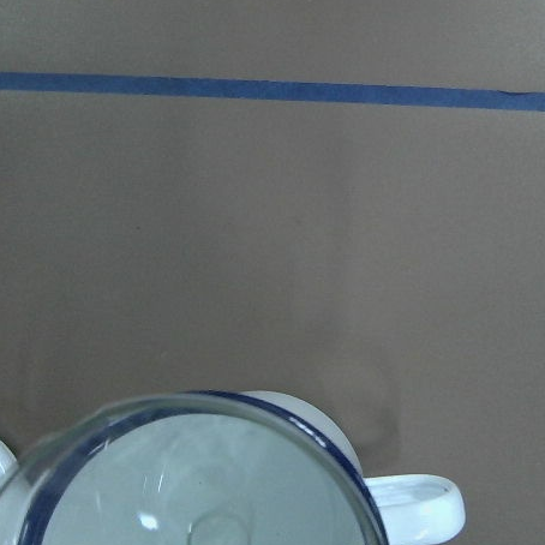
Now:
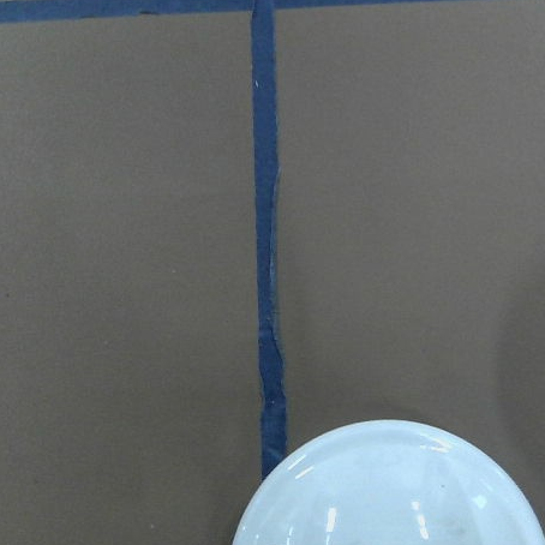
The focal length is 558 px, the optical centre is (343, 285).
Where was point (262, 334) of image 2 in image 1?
out of view
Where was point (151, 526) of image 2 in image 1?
out of view
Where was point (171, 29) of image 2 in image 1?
out of view
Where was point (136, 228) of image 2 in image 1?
out of view
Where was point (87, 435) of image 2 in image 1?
out of view
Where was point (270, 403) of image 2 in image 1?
out of view
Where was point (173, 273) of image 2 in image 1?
out of view
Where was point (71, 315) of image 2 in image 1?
out of view
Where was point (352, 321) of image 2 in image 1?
out of view
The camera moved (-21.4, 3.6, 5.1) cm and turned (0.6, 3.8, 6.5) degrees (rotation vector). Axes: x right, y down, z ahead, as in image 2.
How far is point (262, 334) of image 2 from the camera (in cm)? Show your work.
Match in image 1: out of view, so can't triangulate
Depth ≈ 21.1 cm
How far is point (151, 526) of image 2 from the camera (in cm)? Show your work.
Match in image 1: out of view, so can't triangulate
Depth ≈ 20.4 cm
